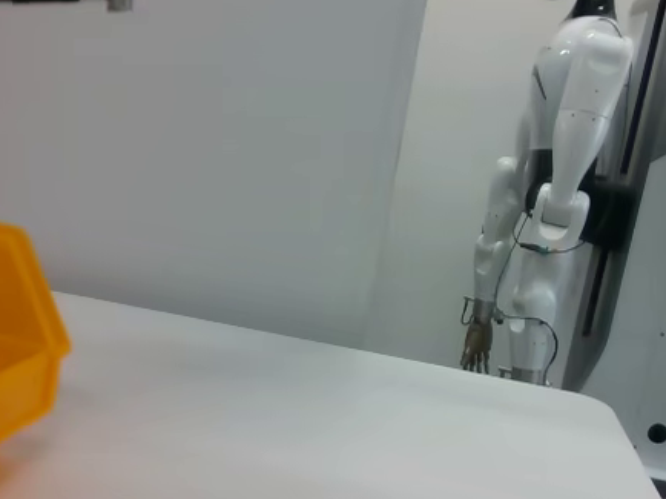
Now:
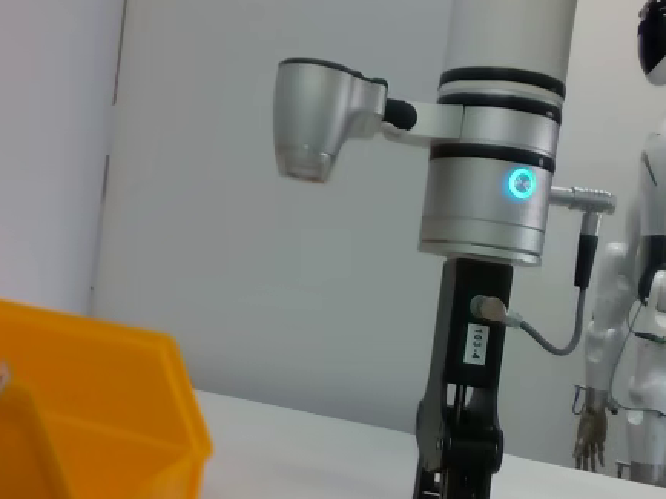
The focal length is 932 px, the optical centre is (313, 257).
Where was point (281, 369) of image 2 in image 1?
[159, 273]
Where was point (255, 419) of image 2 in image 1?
[129, 323]
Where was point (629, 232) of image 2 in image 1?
[519, 147]
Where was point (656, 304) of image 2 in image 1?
[540, 216]
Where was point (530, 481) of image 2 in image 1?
[403, 378]
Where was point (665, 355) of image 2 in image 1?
[547, 265]
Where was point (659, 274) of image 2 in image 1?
[544, 186]
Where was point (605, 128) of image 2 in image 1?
[499, 42]
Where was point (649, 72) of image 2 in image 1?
out of view
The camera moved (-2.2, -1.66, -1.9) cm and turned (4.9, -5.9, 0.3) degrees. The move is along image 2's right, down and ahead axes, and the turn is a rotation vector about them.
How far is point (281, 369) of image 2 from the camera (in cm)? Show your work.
Same point in image 1: (159, 273)
Lens distortion: small
With the camera's turn undone = (159, 273) rotated by (-4.9, 5.9, -0.3) degrees = (256, 353)
Parallax in x = 256 - 281 = -25 px
Pixels from centre = 256 - 313 = -57 px
Depth = (focal length * move right - pixels from centre * move ahead) / parallax = (932 * (-2.2) - (-57) * (-1.9)) / (-25) = (-2050.4 - 108.3) / (-25) = -2158.7 / (-25) = 86.3 cm
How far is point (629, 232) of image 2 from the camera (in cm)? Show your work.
Same point in image 1: (519, 147)
Lens distortion: small
With the camera's turn undone = (519, 147) rotated by (-4.9, 5.9, -0.3) degrees = (620, 224)
Parallax in x = 620 - 629 = -9 px, too small to triangulate
Estimated depth ≈ 208.3 cm
